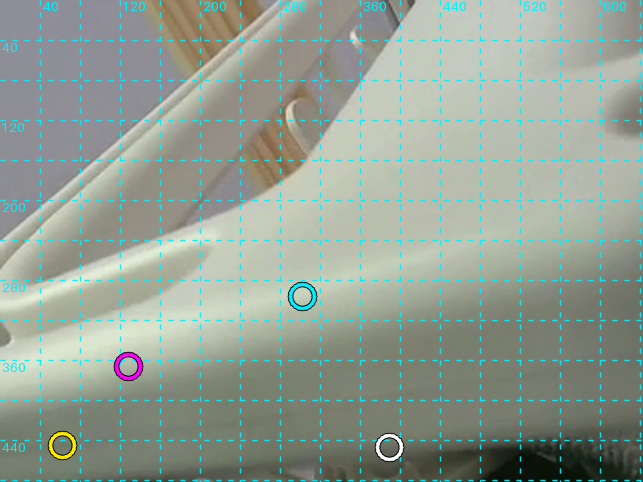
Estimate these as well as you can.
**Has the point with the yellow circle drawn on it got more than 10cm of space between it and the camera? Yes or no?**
no

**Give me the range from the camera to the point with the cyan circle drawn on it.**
around 6.6cm

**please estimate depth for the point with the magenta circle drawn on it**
around 7.1cm

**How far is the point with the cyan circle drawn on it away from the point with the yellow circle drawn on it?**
around 3.3cm

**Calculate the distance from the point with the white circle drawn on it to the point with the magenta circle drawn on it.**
around 2.7cm

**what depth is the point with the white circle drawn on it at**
around 6.7cm

